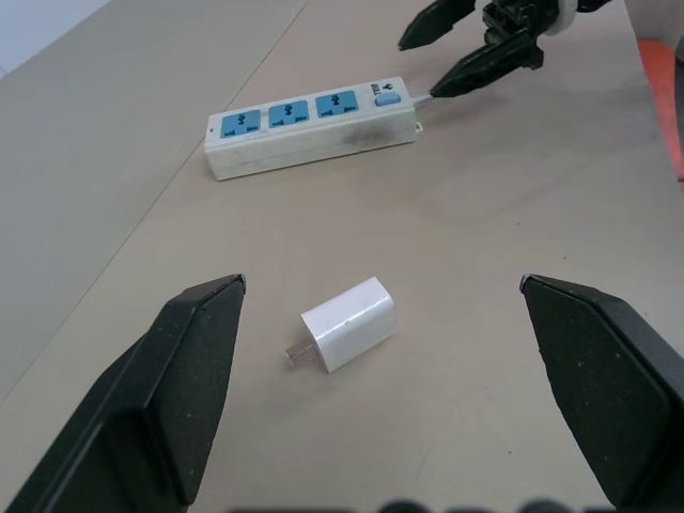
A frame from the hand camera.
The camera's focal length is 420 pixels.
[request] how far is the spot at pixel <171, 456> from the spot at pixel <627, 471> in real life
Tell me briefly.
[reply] Around 2.8 in.
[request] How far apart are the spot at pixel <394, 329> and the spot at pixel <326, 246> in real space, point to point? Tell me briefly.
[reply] Around 3.3 in.
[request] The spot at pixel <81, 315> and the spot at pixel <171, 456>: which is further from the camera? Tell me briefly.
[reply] The spot at pixel <81, 315>, I'd say.
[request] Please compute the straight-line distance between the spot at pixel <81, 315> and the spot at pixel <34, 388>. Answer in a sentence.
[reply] The distance is about 2.1 in.
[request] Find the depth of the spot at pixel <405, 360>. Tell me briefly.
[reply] Maybe 9.1 in.
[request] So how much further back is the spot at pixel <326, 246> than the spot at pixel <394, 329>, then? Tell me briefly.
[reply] 2.1 in.
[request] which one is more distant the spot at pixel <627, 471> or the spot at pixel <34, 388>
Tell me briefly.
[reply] The spot at pixel <34, 388>, I'd say.
